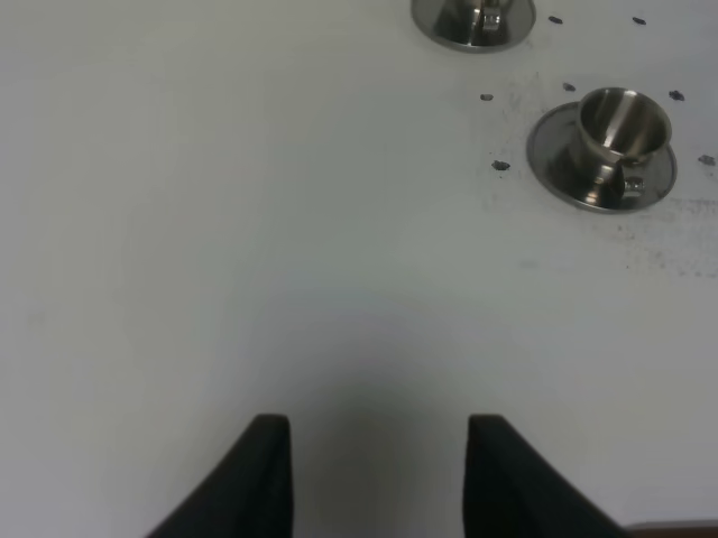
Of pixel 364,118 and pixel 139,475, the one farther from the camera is pixel 364,118.
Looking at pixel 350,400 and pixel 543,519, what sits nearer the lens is pixel 543,519.
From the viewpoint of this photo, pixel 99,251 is 39.9 centimeters away.
